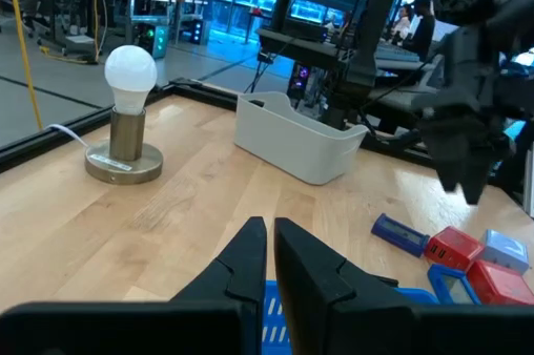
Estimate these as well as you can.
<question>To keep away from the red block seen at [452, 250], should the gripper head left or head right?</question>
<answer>left</answer>
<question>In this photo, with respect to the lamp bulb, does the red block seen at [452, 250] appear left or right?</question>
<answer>right</answer>
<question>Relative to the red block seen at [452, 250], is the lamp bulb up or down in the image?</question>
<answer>up</answer>
